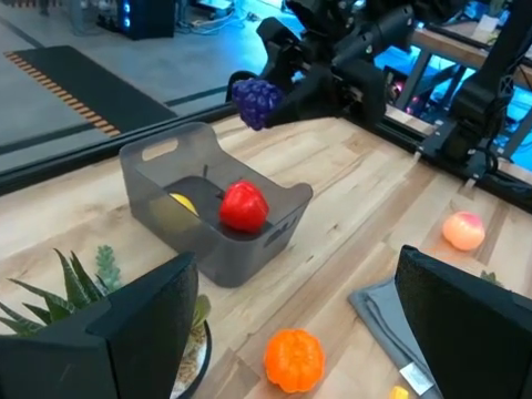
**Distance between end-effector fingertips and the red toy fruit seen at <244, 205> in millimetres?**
roughly 312 mm

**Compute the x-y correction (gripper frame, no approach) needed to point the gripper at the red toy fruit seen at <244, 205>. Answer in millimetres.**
left: 32 mm and down: 91 mm

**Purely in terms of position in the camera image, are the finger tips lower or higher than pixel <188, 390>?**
higher

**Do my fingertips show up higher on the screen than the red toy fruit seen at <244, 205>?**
no

